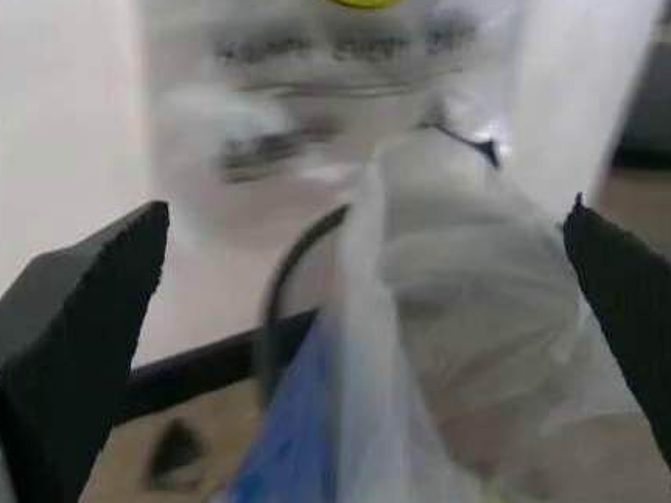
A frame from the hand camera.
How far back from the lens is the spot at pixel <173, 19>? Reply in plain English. 12.6 inches or so.
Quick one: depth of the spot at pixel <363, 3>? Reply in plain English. 14.9 inches, roughly.
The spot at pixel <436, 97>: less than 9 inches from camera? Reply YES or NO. NO.
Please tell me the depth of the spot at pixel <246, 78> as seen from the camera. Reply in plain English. It's roughly 14.4 inches from the lens.
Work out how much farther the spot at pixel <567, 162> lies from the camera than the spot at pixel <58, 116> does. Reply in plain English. Roughly 13.6 inches.
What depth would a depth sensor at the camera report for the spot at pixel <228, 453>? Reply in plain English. Roughly 19.7 inches from the viewpoint.
